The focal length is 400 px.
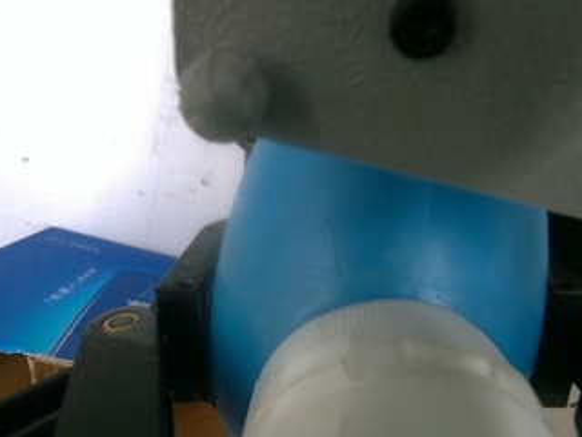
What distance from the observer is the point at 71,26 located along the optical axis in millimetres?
323

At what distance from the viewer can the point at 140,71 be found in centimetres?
33.0

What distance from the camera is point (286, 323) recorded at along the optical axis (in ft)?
0.217

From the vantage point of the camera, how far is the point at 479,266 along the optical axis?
2.59 inches

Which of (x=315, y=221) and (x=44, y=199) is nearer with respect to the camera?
(x=315, y=221)

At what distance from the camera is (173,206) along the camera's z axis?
361 millimetres

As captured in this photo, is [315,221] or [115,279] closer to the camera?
[315,221]

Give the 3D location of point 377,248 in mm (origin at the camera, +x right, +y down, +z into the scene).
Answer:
(14, 5, 64)

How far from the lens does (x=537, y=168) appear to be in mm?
42

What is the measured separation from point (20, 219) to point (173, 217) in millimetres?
141

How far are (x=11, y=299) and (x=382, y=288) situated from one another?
27.4cm

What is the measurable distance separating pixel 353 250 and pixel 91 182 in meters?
0.350

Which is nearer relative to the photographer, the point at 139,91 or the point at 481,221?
the point at 481,221

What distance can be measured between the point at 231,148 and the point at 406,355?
1.016 feet

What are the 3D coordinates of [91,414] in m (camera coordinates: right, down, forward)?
(-0.026, 0.025, 0.052)

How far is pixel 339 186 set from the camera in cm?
6.7

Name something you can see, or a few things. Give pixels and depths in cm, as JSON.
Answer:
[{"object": "white cap", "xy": [391, 374], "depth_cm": 4.7}]

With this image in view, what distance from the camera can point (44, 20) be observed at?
1.060 ft
